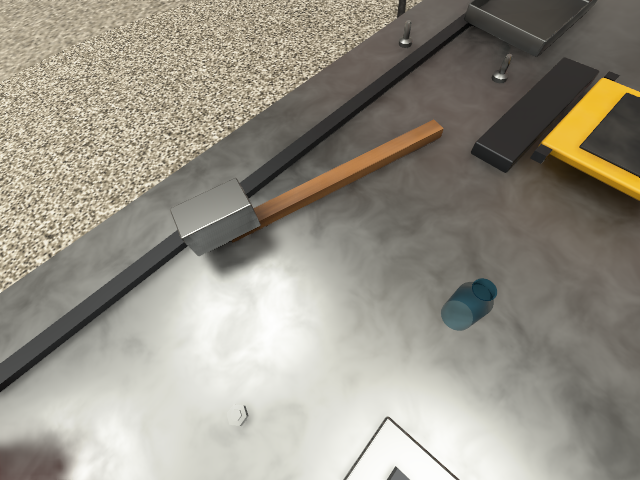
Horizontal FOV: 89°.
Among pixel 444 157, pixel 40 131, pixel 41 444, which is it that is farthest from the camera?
pixel 40 131

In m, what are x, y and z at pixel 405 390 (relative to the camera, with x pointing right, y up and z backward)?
(0.092, -0.161, -0.347)

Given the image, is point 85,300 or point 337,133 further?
point 337,133

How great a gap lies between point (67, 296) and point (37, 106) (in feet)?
7.61

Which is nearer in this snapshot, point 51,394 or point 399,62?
point 51,394

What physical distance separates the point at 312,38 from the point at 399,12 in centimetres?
58.8

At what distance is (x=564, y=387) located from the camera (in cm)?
33.7

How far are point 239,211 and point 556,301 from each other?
38.8 cm

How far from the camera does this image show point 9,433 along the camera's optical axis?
0.36 metres

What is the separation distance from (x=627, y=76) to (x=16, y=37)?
3.61 metres

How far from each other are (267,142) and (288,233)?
181 mm

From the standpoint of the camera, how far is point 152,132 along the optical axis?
182.4 centimetres

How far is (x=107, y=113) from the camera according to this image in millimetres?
1935

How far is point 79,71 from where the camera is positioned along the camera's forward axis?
2.17 metres

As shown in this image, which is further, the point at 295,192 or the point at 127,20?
the point at 127,20

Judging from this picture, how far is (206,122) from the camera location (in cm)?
182.8

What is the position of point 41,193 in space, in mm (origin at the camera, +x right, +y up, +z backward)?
(-1436, 240, -1671)

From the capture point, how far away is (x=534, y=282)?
1.285 feet

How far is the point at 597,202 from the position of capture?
17.18 inches

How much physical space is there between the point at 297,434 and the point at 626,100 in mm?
620

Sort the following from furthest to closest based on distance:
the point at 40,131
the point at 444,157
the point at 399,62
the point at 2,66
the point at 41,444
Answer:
the point at 2,66 > the point at 40,131 > the point at 399,62 > the point at 444,157 > the point at 41,444

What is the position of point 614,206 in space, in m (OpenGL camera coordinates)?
(0.392, 0.045, -0.432)

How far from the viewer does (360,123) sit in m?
0.54
